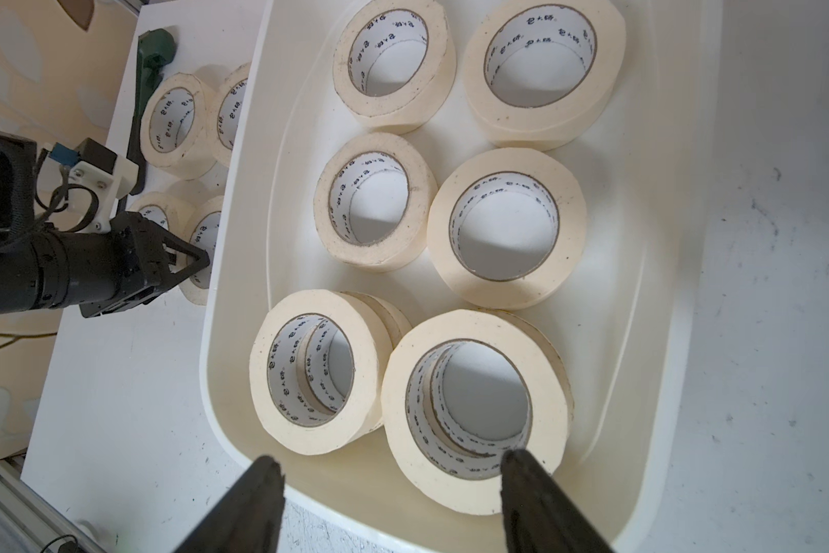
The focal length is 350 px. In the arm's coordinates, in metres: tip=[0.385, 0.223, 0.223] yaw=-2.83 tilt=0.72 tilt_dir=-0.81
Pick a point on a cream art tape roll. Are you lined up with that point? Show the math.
Cream art tape roll: pixel (544, 55)
Where the gripper would land if lowered straight down: (475, 389)
Error right in the image ≈ 0.069 m
Error up in the image ≈ 0.267 m
Image right, in the arm's axes = (cos(yaw), sin(yaw)) = (cos(-2.83), sin(-2.83)) = (-0.952, -0.307)
Image up, in the arm's axes = (-sin(yaw), cos(yaw)) = (0.307, -0.952)
Move = error right × image right + error up × image up = 0.069 × (-0.952, -0.307) + 0.267 × (0.307, -0.952) = (0.016, -0.275) m
New position = tip + move = (0.385, 0.223) + (0.016, -0.275) = (0.401, -0.052) m
Distance to move = √(0.016² + (-0.275)²) = 0.275 m
Lined up (within 0.02 m)? 0.275 ≥ 0.02, so no
